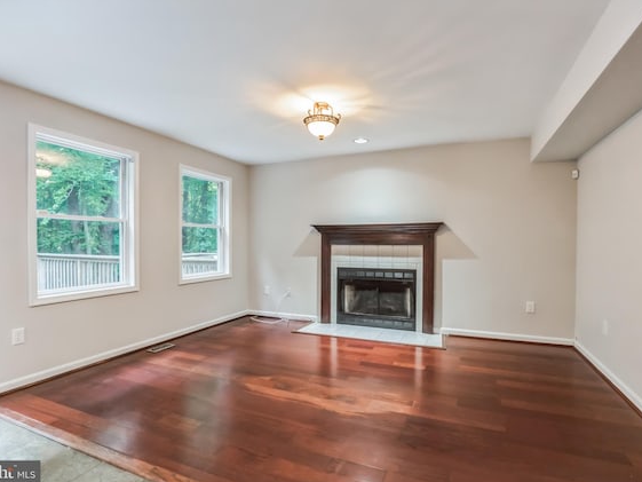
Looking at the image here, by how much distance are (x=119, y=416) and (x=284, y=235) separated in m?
3.23

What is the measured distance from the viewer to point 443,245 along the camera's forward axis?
166 inches

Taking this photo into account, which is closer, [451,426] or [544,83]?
[451,426]

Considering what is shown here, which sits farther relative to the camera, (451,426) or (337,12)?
(451,426)

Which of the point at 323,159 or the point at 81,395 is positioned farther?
the point at 323,159

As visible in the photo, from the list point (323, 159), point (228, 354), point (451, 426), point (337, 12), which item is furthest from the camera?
point (323, 159)

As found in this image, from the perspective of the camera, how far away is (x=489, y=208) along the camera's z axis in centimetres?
403

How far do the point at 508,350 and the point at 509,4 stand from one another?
3.22m

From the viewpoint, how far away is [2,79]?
2.59 metres

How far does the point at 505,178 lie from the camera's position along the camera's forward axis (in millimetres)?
3948

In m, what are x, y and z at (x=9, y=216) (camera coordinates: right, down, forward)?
(-2.42, -0.19, 2.67)

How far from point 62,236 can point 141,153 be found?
115 cm

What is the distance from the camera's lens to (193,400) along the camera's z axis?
250 centimetres

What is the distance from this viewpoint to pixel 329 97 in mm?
2872

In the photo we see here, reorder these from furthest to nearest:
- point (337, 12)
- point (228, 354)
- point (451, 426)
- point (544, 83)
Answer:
point (228, 354) → point (544, 83) → point (451, 426) → point (337, 12)

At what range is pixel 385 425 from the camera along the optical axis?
215 centimetres

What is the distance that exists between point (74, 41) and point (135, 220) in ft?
6.17

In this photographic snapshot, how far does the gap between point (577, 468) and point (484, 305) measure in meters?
2.44

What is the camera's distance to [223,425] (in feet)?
7.09

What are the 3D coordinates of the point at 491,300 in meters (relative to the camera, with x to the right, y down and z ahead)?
(2.05, 0.71, 4.02)

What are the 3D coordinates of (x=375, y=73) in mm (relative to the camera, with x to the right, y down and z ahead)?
(399, -1212, 2446)

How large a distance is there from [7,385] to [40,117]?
7.03 feet

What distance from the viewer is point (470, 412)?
7.53ft
